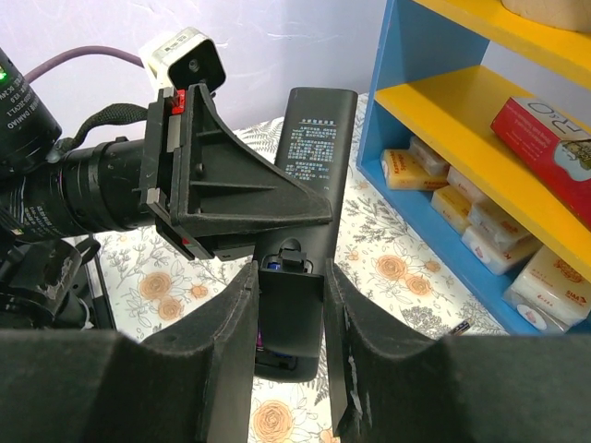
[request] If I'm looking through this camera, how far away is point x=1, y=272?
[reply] 29.4 cm.
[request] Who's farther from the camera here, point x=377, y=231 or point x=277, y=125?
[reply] Point x=277, y=125.
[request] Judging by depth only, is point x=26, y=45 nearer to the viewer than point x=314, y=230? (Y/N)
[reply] N.
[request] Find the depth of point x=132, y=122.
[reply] 22.7 cm.
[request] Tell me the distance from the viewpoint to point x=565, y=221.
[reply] 34.4 cm.
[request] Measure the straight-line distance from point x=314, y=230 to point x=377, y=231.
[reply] 33.2 cm.
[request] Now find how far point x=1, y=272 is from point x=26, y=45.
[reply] 33.1 cm.
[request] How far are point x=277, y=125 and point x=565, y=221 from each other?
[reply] 48.6 cm.
